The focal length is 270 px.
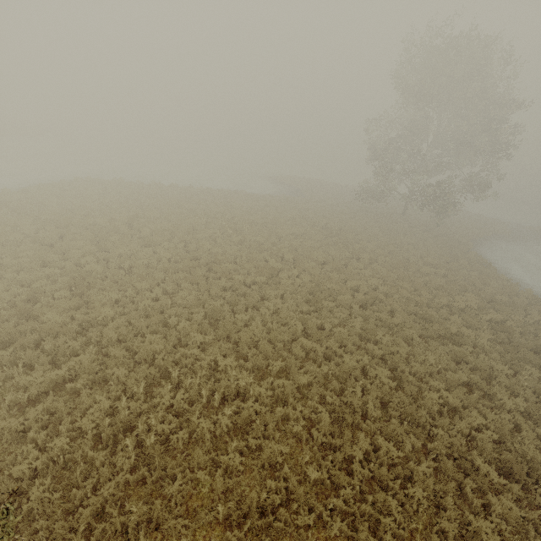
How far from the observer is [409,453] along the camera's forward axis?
7520mm

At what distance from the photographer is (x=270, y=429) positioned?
738cm

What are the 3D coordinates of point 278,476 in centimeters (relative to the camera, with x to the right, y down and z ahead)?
(20, 503, 661)

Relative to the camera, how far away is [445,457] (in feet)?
24.0

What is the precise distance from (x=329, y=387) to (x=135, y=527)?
608 centimetres

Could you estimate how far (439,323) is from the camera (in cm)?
1292

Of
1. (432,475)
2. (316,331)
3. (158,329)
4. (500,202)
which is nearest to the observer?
(432,475)

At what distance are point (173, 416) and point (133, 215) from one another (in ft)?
52.6

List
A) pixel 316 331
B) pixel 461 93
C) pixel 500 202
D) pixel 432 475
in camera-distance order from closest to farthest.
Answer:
pixel 432 475 < pixel 316 331 < pixel 461 93 < pixel 500 202

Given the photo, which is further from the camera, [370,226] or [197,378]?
[370,226]

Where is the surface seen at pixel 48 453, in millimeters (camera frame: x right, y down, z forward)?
(-5149, 4247, 6277)

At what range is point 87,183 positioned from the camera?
25453 millimetres

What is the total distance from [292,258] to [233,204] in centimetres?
1124

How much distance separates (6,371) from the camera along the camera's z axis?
800 cm

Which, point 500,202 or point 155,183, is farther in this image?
point 500,202

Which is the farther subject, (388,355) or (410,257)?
(410,257)

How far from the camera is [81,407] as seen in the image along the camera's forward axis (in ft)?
23.4

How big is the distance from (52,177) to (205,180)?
55.0 ft

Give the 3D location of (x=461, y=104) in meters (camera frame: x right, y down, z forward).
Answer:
(17.80, -15.51, 25.27)

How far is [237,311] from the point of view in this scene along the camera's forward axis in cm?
1191

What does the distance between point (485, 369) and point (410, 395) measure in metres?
4.41

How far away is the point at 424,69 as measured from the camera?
2581 cm
